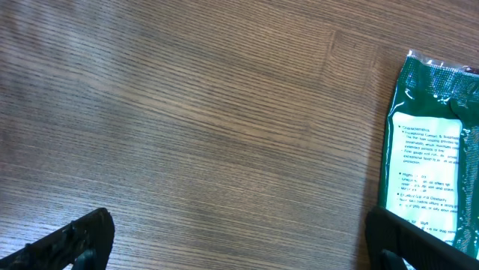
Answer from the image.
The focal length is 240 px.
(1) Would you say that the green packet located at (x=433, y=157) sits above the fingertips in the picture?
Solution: yes
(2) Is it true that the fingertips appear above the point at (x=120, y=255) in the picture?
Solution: yes
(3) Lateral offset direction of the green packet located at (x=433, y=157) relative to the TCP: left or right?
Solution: right
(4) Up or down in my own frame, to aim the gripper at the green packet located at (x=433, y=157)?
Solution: down
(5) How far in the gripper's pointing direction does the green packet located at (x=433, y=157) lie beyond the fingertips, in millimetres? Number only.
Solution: 83
